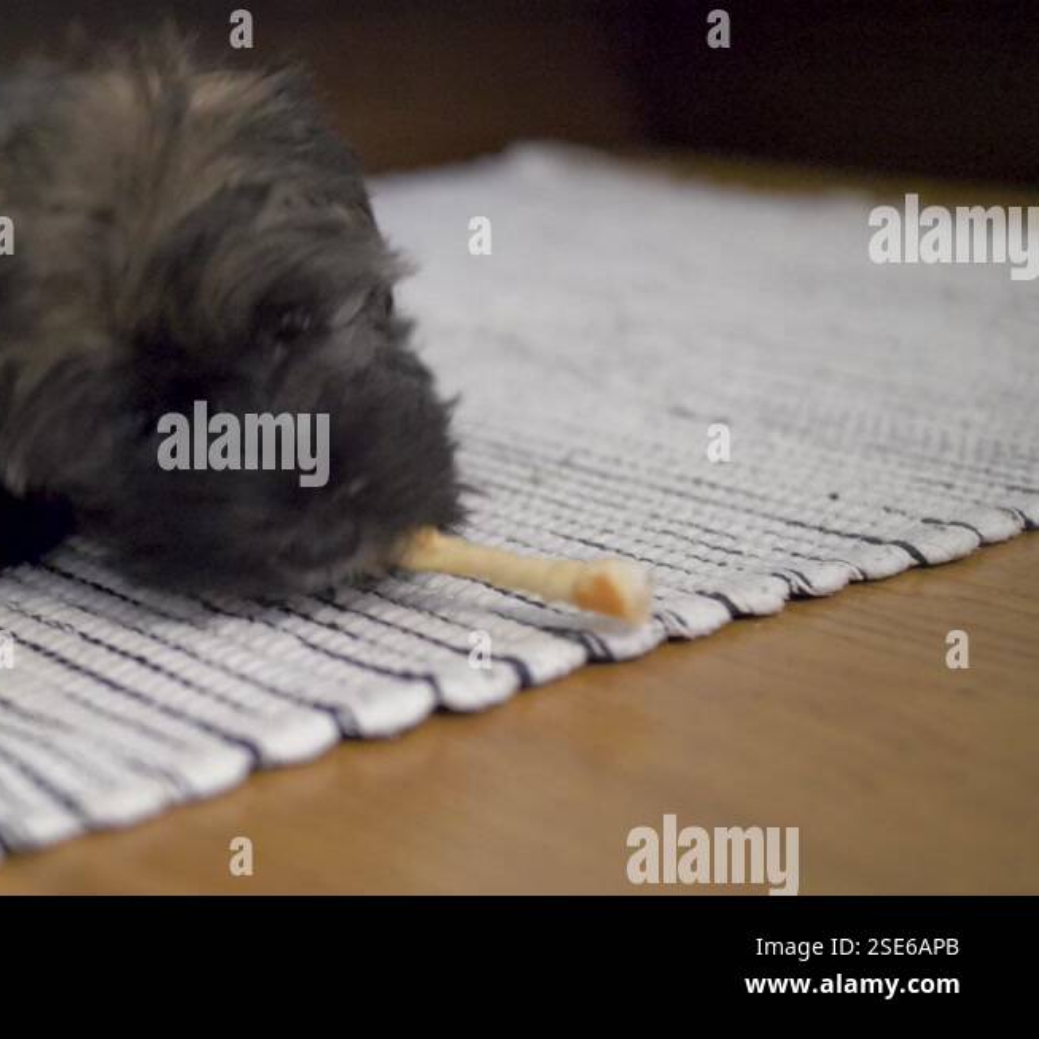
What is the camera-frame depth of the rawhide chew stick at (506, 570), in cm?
63.0
